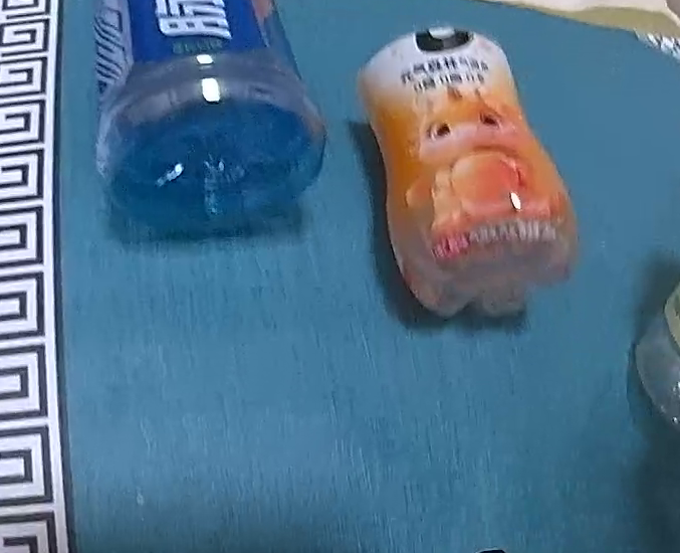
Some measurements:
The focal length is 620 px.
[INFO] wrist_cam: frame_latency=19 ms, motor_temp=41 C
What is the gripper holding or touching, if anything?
The gripper can't be clearly seen here, and nothing appears to be held.
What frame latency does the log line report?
The log line reports a frame latency of 19 ms.
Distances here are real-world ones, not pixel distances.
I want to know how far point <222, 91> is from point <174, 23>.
~2.9 centimetres.
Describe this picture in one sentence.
A bottle of blue liquid and an orange bottle with a cartoon face lie on a teal surface with a black and white Greek key border, with part of a clear object at the right edge.
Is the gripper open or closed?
Can't tell; its jaws aren't clearly visible.
